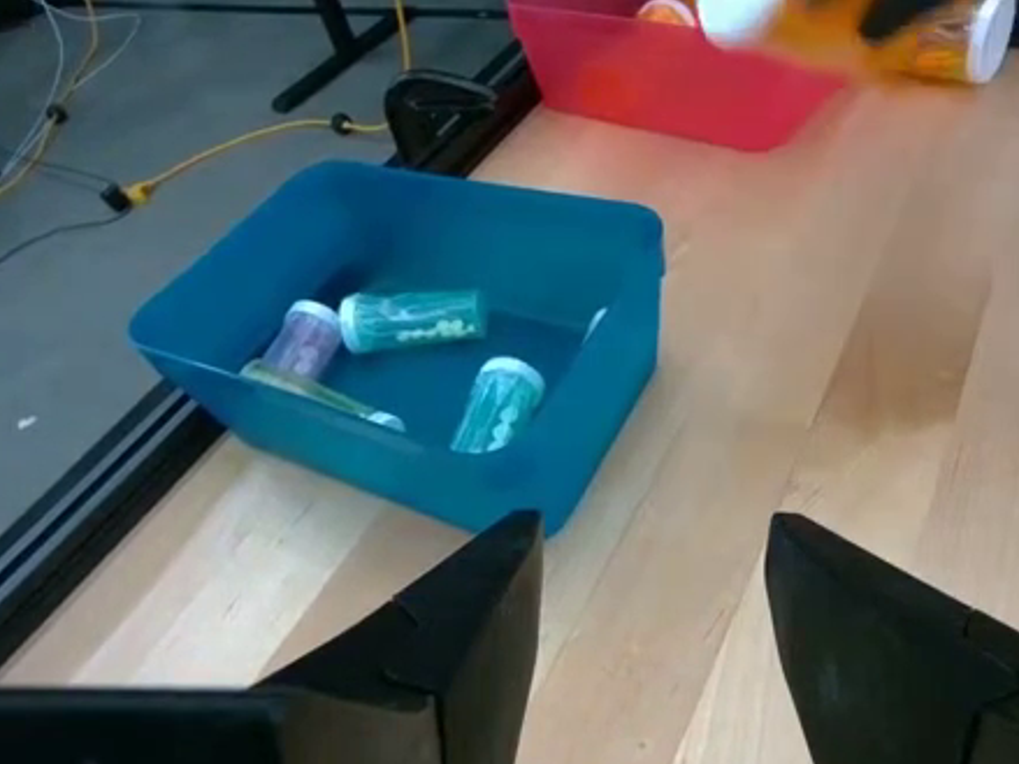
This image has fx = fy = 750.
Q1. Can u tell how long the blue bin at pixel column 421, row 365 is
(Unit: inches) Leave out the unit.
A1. 8.0

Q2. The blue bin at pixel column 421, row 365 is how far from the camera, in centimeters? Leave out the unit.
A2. 34.7

